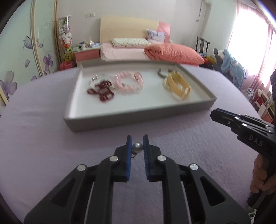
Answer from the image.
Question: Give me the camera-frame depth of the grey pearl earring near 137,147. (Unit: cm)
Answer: 11 centimetres

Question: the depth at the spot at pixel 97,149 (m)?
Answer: 0.14 metres

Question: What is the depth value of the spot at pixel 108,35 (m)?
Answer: 1.55 metres

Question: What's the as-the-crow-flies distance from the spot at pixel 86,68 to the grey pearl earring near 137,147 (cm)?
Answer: 27 centimetres

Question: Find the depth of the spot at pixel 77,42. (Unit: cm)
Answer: 145 centimetres

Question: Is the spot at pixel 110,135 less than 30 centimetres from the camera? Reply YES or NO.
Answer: YES

